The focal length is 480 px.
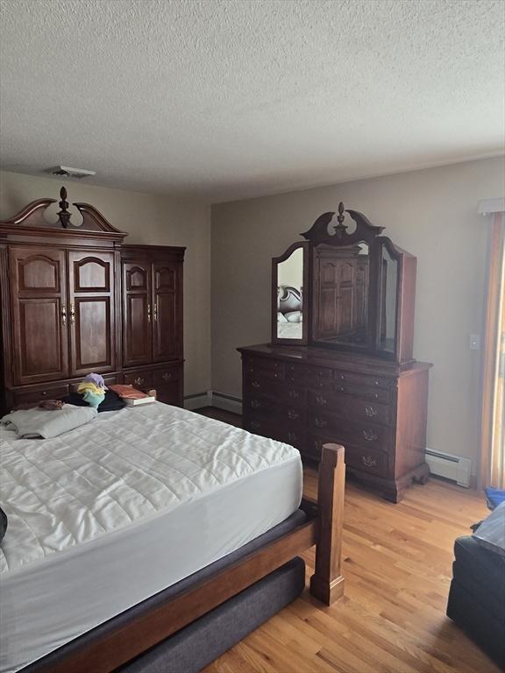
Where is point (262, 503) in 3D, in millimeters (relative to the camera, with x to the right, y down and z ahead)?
(44, 736, 2127)

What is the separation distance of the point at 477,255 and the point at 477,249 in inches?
1.7

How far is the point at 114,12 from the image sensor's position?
1.55m

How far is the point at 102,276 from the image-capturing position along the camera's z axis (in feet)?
13.2

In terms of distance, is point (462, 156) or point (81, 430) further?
point (462, 156)

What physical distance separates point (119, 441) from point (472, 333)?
8.31ft

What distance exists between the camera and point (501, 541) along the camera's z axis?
2012mm

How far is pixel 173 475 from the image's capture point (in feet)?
6.64

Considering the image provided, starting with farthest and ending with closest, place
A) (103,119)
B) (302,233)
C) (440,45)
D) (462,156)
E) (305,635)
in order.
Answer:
(302,233), (462,156), (103,119), (305,635), (440,45)

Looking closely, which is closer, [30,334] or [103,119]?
[103,119]

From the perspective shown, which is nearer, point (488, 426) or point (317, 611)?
point (317, 611)

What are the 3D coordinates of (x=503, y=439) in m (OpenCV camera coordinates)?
(1.73, 0.71, 3.33)

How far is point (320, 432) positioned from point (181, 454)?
5.74ft

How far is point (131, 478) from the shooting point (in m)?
2.01

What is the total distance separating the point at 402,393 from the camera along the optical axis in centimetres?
334

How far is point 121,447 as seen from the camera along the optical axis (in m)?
2.39

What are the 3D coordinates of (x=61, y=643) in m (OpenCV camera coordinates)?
(-0.59, 0.95, 1.48)

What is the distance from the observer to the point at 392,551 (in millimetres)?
2732

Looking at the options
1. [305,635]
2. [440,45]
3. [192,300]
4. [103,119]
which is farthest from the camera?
[192,300]

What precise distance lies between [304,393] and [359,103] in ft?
7.21

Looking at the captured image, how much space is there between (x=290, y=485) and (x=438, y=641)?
0.88 metres

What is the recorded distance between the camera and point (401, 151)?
3.23 metres

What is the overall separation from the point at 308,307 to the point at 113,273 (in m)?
1.68
